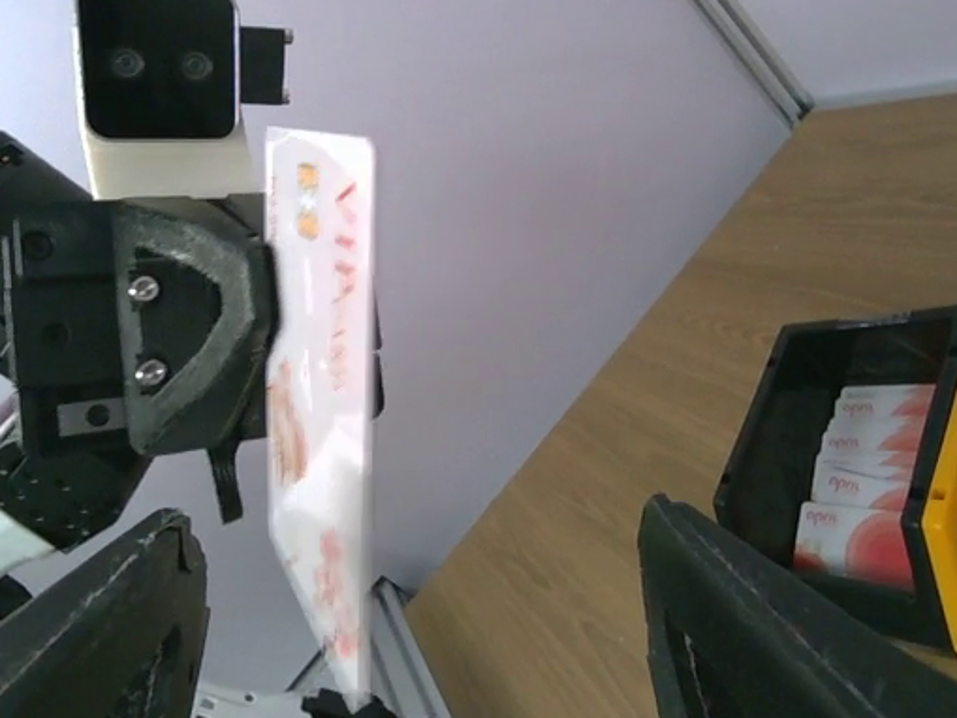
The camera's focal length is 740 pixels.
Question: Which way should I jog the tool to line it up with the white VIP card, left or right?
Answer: The answer is left.

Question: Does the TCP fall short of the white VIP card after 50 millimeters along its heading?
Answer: No.

